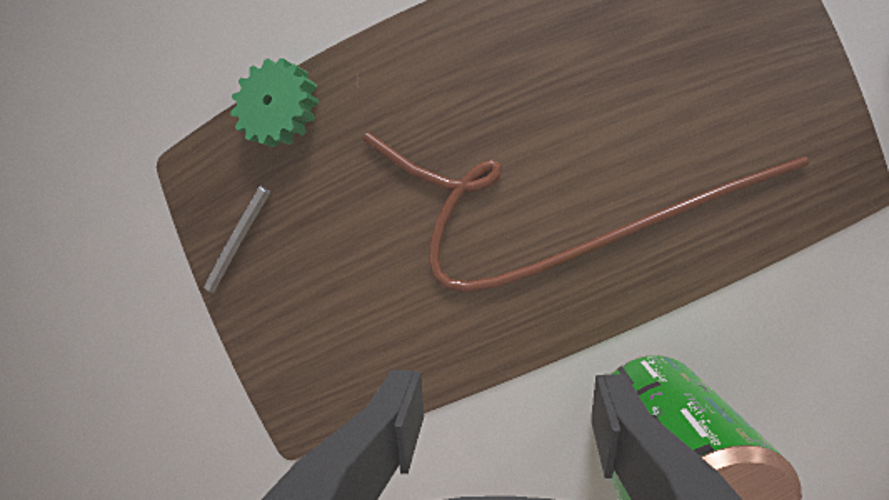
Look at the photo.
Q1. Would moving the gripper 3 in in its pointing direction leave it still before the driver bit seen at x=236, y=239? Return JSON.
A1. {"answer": true}

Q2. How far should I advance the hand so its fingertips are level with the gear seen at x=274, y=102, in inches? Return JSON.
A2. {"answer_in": 5.0}

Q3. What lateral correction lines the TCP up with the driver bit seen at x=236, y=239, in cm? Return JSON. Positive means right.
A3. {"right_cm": -15.5}

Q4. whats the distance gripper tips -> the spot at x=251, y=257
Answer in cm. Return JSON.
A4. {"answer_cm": 19.8}

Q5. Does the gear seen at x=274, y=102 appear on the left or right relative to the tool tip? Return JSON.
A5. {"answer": "left"}

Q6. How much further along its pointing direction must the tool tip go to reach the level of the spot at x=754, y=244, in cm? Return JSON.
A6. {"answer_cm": 12.9}

